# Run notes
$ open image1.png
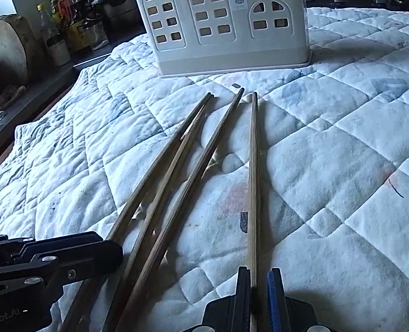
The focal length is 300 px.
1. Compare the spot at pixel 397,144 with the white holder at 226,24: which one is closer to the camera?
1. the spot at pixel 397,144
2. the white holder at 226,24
1. the spot at pixel 397,144
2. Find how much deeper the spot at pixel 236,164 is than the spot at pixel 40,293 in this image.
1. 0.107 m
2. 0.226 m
1. 0.107 m
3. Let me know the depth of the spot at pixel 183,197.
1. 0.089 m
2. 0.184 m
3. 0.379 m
2. 0.184 m
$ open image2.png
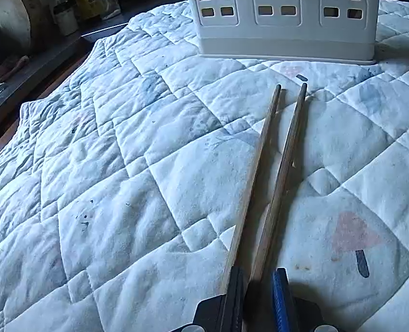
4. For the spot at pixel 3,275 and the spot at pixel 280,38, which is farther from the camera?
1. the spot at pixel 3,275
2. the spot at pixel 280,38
2. the spot at pixel 280,38
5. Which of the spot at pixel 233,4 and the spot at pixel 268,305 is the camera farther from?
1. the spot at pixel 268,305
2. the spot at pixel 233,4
2. the spot at pixel 233,4
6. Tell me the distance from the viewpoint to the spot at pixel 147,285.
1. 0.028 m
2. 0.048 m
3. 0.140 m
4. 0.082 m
3. 0.140 m
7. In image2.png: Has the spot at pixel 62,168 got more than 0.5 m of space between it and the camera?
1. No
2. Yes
1. No
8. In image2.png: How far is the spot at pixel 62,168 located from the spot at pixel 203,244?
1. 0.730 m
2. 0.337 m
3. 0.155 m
3. 0.155 m
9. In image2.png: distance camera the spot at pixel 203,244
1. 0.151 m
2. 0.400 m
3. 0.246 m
1. 0.151 m
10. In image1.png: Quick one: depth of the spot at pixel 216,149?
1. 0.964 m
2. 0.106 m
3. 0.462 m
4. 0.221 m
4. 0.221 m
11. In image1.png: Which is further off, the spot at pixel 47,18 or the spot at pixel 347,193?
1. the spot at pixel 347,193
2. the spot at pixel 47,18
2. the spot at pixel 47,18
